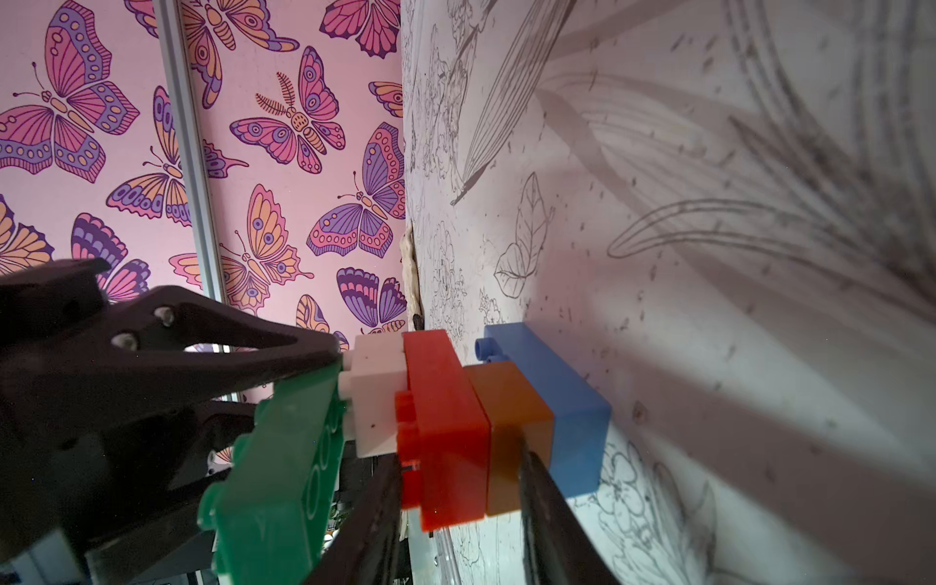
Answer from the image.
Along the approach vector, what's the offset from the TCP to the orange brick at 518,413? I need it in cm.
0.9
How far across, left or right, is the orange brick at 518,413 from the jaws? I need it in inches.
right by 0.7
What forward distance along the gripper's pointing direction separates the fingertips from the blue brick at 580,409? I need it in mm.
11
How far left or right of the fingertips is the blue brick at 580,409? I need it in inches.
right by 1.4
